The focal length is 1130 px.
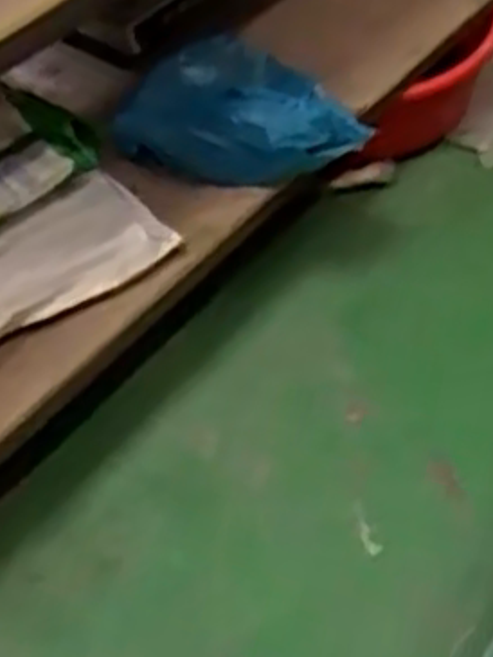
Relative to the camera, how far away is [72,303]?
1.163 meters

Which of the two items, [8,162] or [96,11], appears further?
[96,11]

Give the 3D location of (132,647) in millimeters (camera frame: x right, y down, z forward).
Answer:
(-109, 301, 1159)

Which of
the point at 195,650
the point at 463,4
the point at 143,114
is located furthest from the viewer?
the point at 463,4

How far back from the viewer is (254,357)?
4.375 ft

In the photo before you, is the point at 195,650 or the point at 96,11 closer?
the point at 195,650

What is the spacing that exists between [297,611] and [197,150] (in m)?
0.493

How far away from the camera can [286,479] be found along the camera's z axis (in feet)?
4.142

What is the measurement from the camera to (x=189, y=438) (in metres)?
1.266

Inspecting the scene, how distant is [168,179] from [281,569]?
44.0 cm

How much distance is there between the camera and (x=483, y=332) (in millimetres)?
1380

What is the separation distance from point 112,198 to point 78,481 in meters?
0.301

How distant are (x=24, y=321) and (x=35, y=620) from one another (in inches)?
11.22

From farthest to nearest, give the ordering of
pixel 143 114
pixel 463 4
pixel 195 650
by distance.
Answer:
pixel 463 4 > pixel 143 114 > pixel 195 650

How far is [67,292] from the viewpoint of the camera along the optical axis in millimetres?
1158

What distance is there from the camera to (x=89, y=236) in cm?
119.5

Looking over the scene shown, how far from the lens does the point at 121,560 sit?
119.3 cm

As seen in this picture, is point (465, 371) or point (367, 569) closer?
point (367, 569)

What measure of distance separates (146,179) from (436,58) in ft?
1.580

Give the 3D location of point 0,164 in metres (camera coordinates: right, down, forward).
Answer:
(-0.257, -0.171, 1.182)

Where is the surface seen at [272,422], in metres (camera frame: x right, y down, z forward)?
(0.029, 0.101, 1.295)

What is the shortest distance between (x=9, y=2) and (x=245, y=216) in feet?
1.295

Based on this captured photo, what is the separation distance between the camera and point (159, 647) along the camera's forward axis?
45.67 inches
